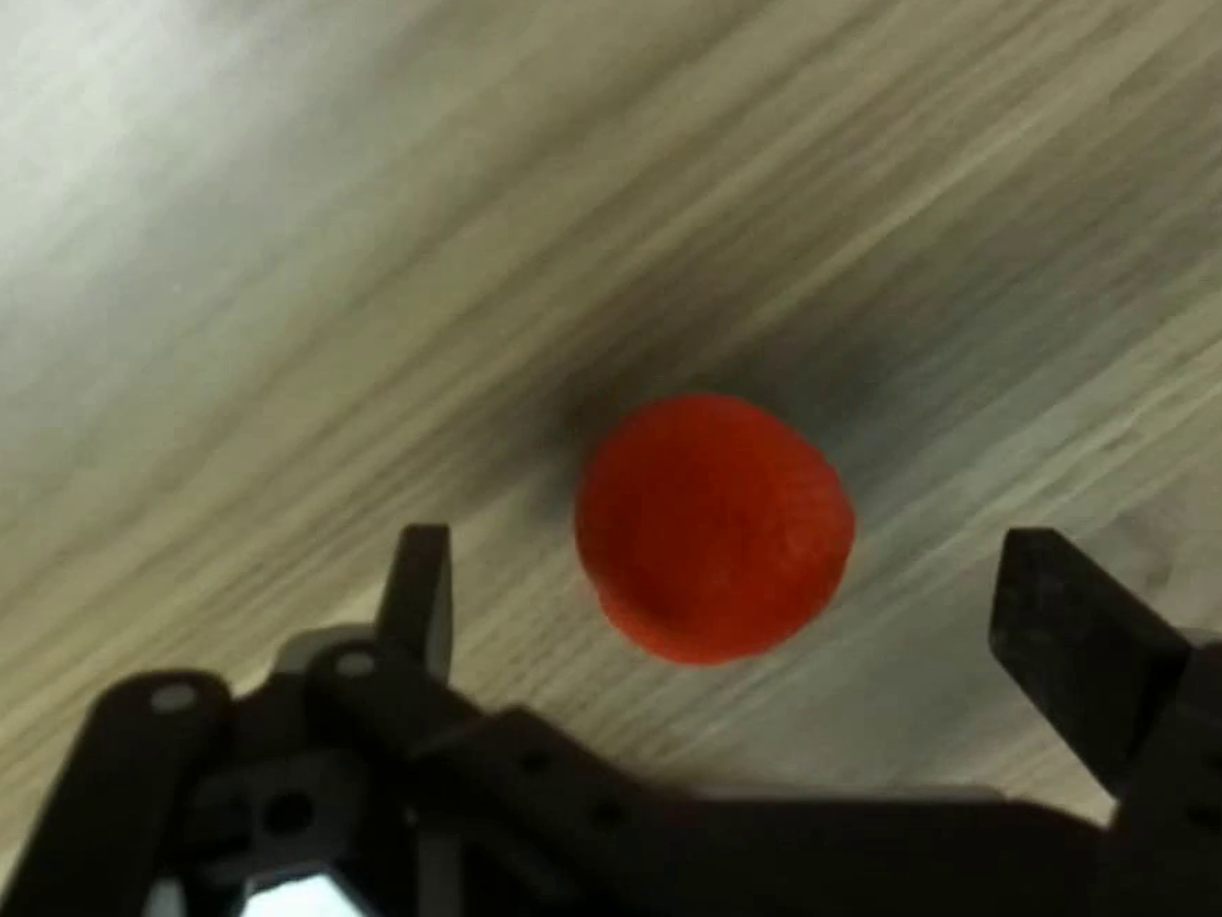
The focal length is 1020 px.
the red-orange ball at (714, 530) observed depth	152 mm
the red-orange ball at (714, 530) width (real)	42 mm
